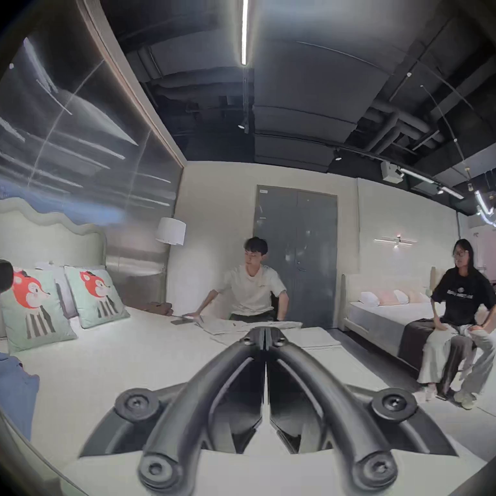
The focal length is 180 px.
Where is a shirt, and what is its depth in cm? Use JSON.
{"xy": [251, 292], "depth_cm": 159.2}
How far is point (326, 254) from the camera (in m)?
2.98
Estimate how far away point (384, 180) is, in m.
3.26
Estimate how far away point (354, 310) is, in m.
2.46
